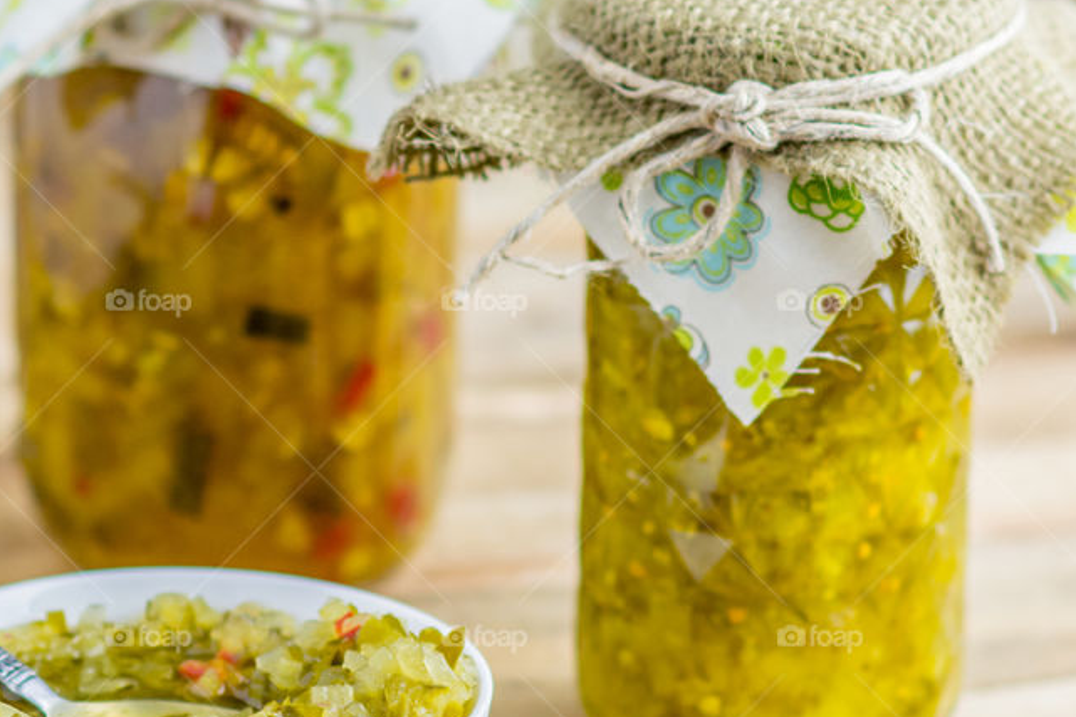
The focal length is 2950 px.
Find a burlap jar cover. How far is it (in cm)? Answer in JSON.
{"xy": [811, 121], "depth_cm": 49.6}
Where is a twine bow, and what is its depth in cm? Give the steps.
Location: (752, 136)
Edge pixels: (475, 267), (1019, 31)
Size in pixels = √((1019 - 475)² + (267 - 31)²) = 593 px
Actual size ≈ 10.1 cm
Depth = focal length · actual size / size in pixels = 2950 · 10.1 / 593 = 50.2 cm
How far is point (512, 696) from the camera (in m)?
0.598
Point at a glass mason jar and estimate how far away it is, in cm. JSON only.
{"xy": [774, 543], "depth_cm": 53.3}
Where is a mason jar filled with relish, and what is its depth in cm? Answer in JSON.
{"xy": [793, 303], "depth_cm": 50.6}
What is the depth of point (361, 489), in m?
0.618
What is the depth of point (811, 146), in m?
0.501
